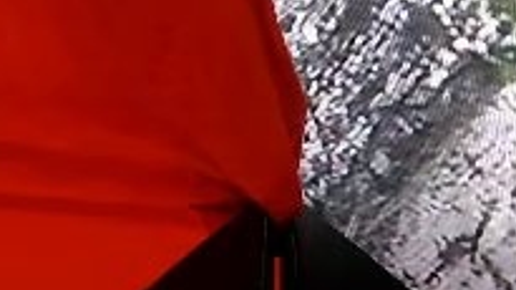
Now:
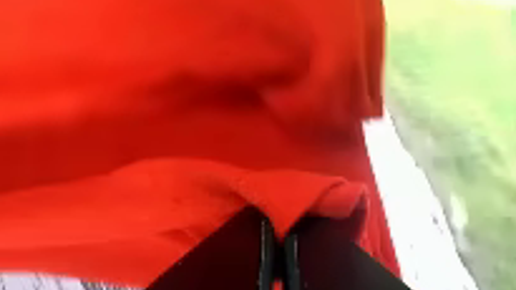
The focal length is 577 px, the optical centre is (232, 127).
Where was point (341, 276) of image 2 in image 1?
on the gripper
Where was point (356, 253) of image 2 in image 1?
on the gripper
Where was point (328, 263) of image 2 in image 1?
on the gripper
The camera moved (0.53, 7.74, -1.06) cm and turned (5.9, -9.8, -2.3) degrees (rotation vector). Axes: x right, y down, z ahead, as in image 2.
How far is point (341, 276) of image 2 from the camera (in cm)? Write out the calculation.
In image 1: it moves with the camera, so can't triangulate
Depth by eye ≈ 11.1 cm
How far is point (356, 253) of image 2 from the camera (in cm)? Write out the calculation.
In image 1: it moves with the camera, so can't triangulate
Depth by eye ≈ 12.2 cm
